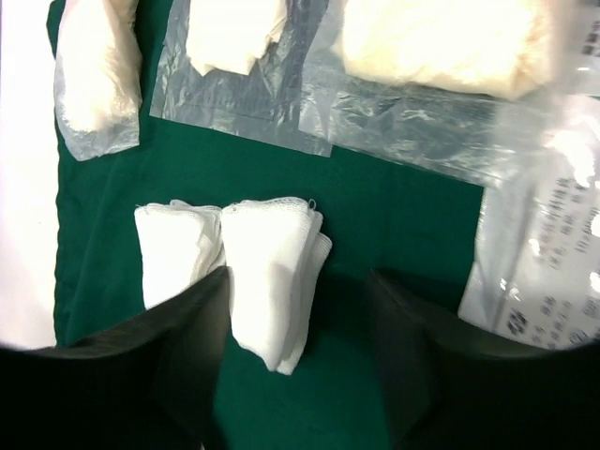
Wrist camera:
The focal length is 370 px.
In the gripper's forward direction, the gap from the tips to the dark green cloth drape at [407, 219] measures 1.1 cm.
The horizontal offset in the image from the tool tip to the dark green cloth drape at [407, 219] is 4.5 cm right.
